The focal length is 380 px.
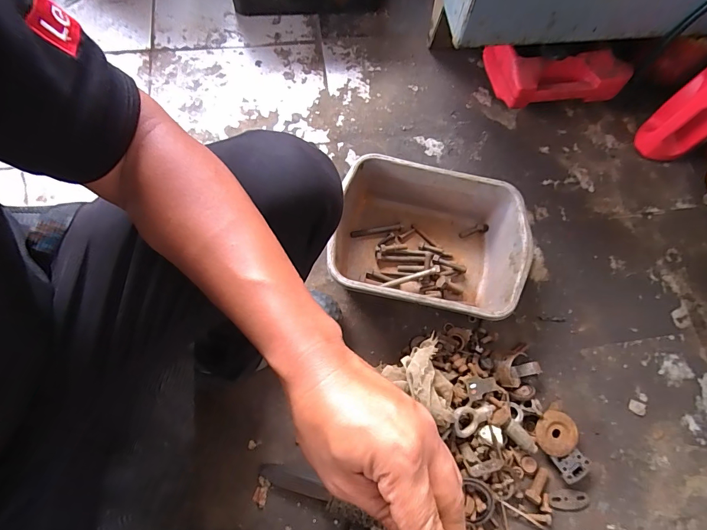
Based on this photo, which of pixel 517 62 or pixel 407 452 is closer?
pixel 407 452

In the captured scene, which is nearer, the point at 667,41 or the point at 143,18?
the point at 667,41

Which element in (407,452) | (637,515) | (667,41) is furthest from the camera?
(667,41)

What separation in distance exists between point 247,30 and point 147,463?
34.93 inches

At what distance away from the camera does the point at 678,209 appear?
2.612 feet

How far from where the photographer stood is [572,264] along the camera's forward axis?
0.77 m

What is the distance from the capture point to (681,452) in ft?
2.15

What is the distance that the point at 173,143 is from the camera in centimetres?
26.8

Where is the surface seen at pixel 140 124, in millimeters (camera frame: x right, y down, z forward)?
(-145, -96, 260)

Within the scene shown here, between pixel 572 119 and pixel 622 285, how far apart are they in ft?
1.26

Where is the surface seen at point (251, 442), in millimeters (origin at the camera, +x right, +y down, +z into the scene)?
(-169, 295, 634)

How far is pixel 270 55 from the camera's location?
870 mm

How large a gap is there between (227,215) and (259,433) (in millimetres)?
498

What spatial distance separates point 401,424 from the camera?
20.6cm

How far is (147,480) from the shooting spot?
48.8 centimetres

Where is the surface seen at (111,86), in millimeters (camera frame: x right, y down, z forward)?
(-152, -113, 241)

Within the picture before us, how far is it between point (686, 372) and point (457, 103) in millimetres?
698

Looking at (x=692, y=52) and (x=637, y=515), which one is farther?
(x=692, y=52)

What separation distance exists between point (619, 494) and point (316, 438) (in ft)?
2.23

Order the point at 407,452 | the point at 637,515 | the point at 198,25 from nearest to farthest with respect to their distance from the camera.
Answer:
the point at 407,452 < the point at 637,515 < the point at 198,25

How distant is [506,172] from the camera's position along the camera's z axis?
833 millimetres

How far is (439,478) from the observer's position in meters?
0.21

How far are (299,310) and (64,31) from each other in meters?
0.21
